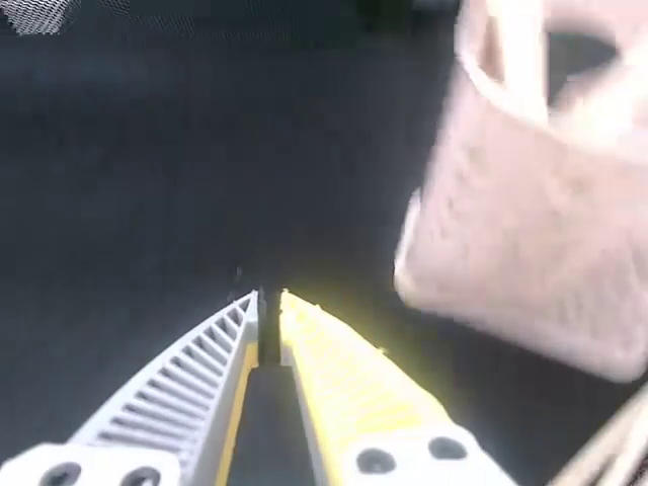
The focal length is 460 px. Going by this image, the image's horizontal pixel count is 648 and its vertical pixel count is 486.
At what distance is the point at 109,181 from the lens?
1.042 feet

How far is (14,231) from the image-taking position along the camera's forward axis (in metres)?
0.30

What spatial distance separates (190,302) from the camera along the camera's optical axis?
0.27 metres

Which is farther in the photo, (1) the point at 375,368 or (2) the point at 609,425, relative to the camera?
(2) the point at 609,425

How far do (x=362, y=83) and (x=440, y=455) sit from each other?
316 mm

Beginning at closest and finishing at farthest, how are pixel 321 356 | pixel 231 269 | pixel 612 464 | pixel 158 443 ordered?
pixel 158 443
pixel 321 356
pixel 612 464
pixel 231 269

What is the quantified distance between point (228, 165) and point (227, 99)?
62 millimetres

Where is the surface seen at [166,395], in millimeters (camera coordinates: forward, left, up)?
(89, 28, -31)

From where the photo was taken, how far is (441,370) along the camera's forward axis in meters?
0.25

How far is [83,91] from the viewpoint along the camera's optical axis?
1.179 feet

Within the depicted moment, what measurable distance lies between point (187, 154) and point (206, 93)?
0.06m

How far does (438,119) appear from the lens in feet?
1.09

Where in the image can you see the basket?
(537,222)

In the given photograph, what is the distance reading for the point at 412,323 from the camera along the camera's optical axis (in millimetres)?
263

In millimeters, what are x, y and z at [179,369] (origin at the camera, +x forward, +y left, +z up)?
(96, 28, -27)

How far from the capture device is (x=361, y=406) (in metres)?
0.09

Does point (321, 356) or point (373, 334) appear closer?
point (321, 356)

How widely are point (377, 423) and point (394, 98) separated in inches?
11.76
